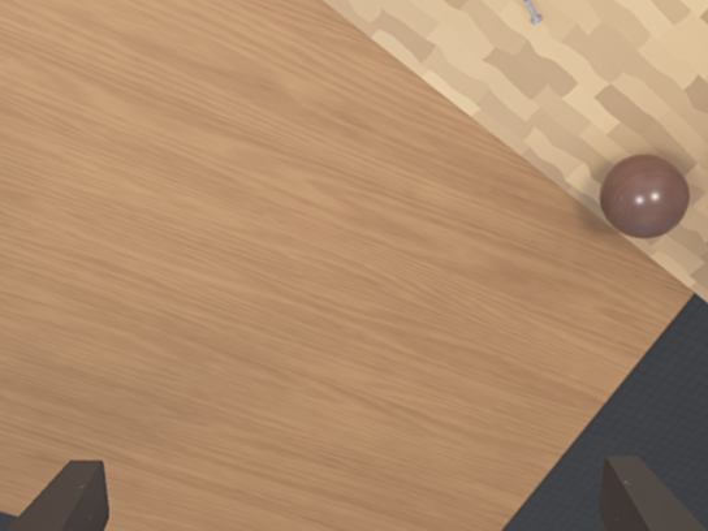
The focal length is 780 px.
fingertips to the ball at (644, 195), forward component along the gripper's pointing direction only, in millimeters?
222 millimeters
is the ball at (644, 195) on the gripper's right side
yes
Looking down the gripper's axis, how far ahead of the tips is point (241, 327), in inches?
11.7 inches
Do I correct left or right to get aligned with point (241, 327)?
left
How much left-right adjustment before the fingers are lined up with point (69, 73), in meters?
0.143 meters to the left
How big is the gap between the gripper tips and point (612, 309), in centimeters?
33.4 centimeters
